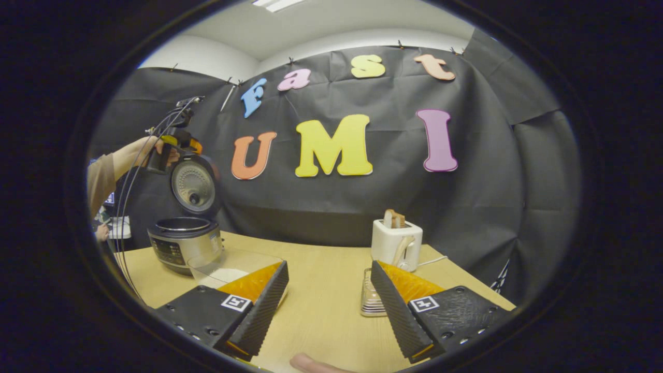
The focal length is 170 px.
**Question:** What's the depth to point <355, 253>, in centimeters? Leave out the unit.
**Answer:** 66

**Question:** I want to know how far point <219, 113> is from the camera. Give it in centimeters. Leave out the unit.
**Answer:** 104

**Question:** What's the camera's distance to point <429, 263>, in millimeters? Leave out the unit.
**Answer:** 468

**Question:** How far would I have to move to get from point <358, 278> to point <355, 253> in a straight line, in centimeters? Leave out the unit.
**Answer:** 22

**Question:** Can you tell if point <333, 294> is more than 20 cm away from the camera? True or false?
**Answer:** True

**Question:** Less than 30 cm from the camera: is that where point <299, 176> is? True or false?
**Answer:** False

